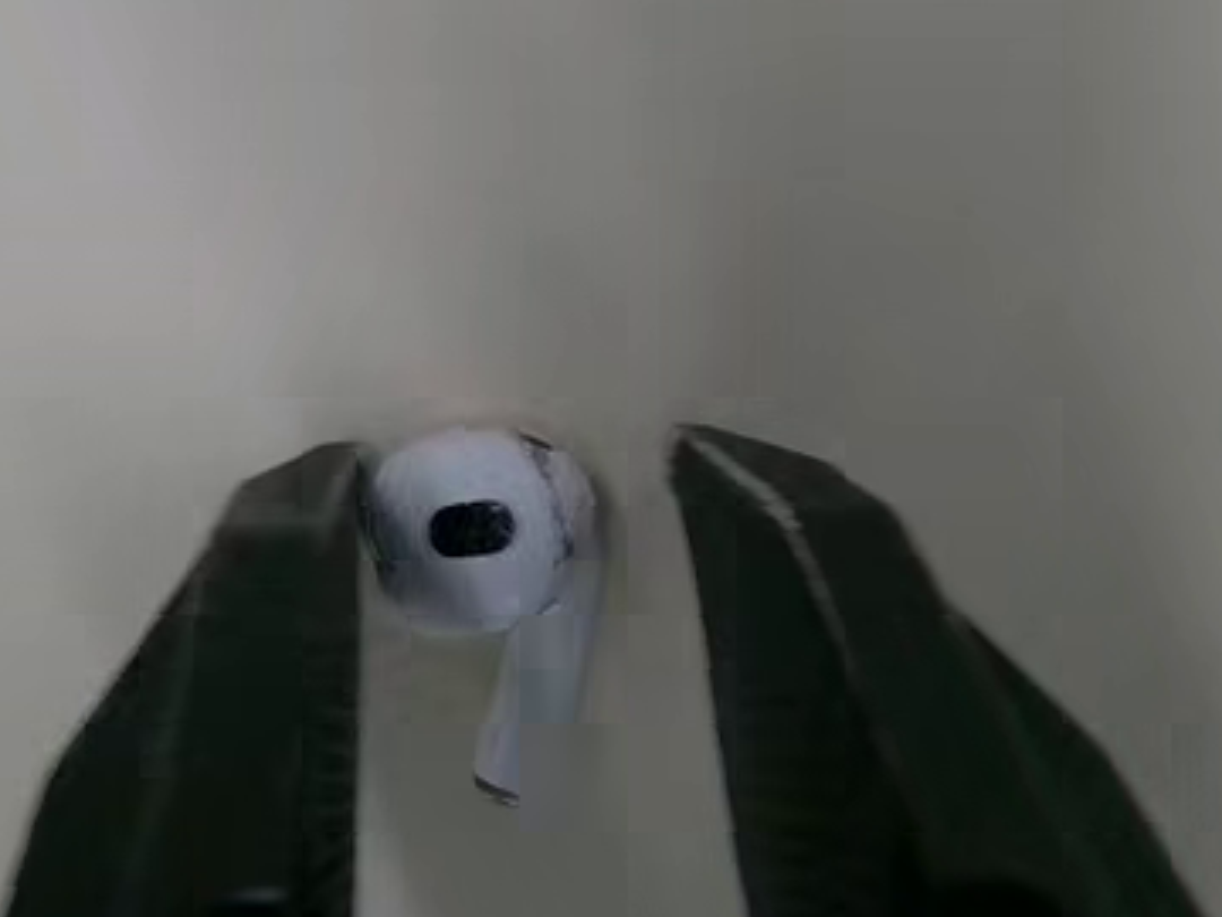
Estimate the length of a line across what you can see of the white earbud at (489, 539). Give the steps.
Actual size ≈ 2.8 cm
Edges: (440, 437), (575, 718)
Size in the image = √((575 − 440)² + (718 − 437)²) = 312 px
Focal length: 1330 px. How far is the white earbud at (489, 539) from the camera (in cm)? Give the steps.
Depth = focal length × actual size / size in the image = 1330 × 2.8 / 312 = 11.9 cm
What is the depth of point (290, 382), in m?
0.113
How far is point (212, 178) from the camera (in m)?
0.111
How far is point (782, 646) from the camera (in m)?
0.076
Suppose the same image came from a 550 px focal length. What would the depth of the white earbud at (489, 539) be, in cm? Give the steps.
Depth = focal length × actual size / size in the image = 550 × 2.8 / 312 = 4.9 cm
